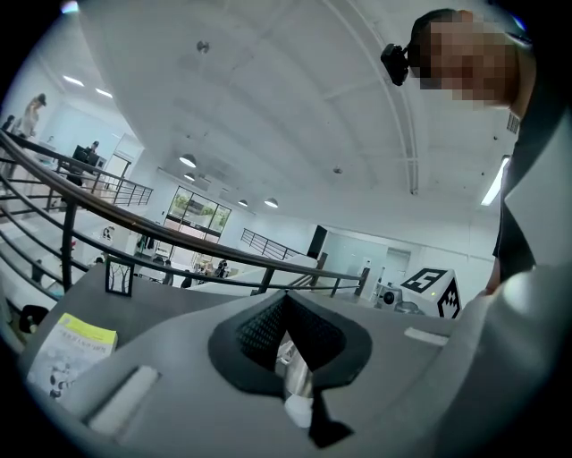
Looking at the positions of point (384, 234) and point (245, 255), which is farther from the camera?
point (384, 234)

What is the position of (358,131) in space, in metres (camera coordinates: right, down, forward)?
(1.429, -1.882, 2.146)

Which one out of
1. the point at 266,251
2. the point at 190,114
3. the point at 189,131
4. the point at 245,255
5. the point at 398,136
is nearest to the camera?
the point at 245,255

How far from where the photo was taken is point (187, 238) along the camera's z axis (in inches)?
26.36

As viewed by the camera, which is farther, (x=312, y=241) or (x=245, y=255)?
(x=312, y=241)

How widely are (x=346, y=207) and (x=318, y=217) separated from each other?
3.374 feet

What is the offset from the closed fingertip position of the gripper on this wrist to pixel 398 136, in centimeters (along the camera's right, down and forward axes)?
(205.2, -171.4, 166.9)

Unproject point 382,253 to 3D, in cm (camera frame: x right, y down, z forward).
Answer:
(349.4, 99.9, 427.6)

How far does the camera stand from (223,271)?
15.969 ft

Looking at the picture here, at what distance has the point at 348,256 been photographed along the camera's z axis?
485.5 cm

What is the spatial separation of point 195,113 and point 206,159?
237.9 centimetres

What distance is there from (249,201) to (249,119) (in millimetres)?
4270

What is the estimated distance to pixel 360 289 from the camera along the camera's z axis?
2.864m

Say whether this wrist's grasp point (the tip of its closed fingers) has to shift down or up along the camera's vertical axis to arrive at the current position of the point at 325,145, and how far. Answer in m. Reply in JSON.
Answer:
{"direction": "up", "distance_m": 1.985}

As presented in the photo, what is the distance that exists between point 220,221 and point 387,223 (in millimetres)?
7044

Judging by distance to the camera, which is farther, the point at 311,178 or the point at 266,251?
the point at 266,251

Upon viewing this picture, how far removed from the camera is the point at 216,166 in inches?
203.81

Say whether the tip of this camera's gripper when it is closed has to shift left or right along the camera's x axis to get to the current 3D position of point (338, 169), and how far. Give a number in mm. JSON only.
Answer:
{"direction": "right", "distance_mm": 1029}

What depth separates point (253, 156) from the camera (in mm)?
4025

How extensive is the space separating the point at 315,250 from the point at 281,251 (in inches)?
54.51

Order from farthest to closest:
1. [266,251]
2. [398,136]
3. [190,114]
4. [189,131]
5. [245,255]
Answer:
1. [266,251]
2. [189,131]
3. [190,114]
4. [398,136]
5. [245,255]

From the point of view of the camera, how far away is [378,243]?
440.7 cm

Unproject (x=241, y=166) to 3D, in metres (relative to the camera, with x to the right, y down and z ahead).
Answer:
(-1.710, -2.285, 4.788)

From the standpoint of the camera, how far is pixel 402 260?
455.7cm

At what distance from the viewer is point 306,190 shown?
17.183 feet

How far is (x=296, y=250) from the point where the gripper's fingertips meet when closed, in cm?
524.0

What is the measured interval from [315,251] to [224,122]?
524.3cm
